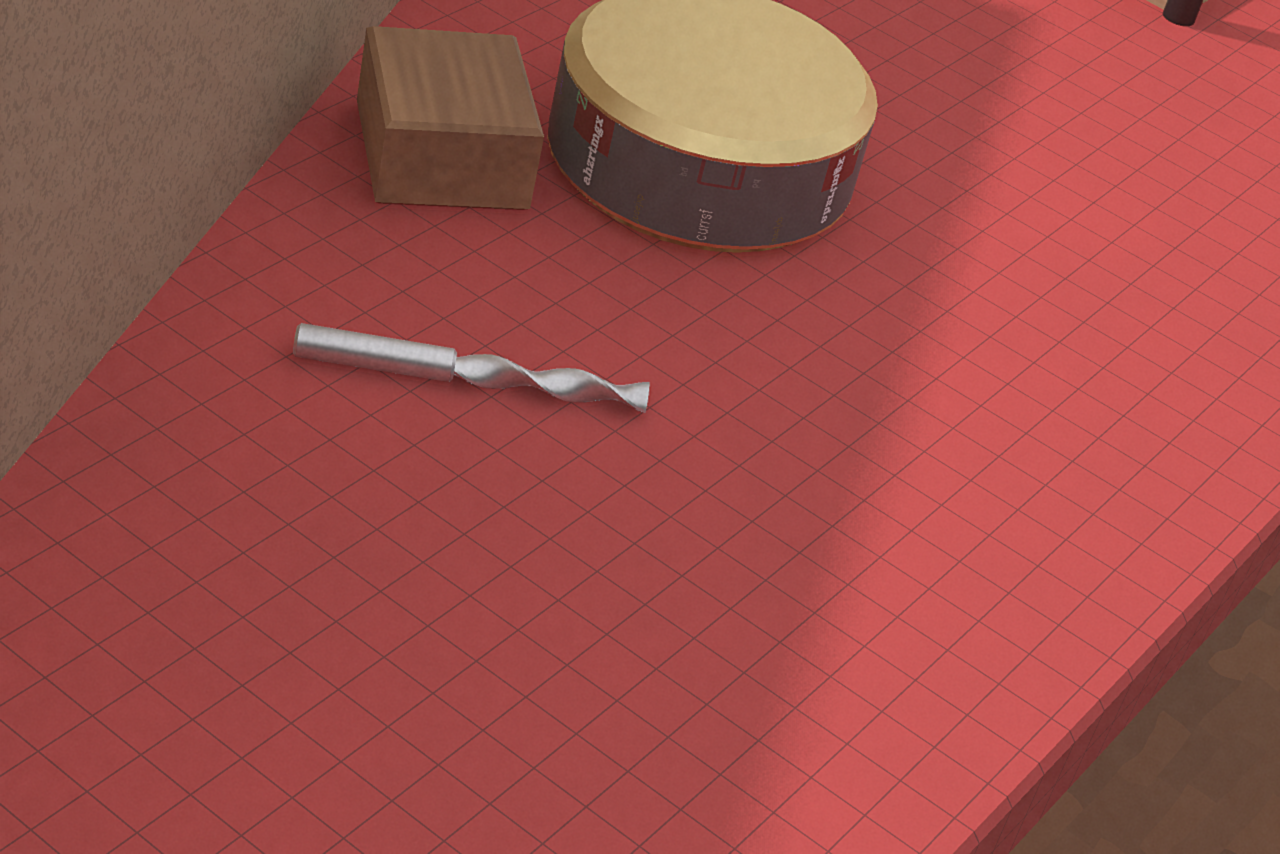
What depth does the camera see the block at (448,119) at? Answer in a sentence.

Its depth is about 592 mm.

Tell me whether the spot at pixel (562,151) is closer to the camera than the spot at pixel (178,64). True or false?

False

Depth-wise, which is further back, the can at (711,120) or the spot at pixel (473,7)? Answer in a sentence.

The spot at pixel (473,7) is farther.

What's the depth to the spot at pixel (357,5)? Tell me briefly.

Close to 642 mm.

For the log: distance between the spot at pixel (562,151) and the can at (711,120)? Tell me briefly.

About 45 mm, straight-line.

depth from camera for the spot at pixel (584,427)
Answer in a sentence.

It's 550 mm away.

Measure the straight-line distance from the spot at pixel (178,64) to the block at (448,119). Tell me briefly.

Roughly 89 mm.

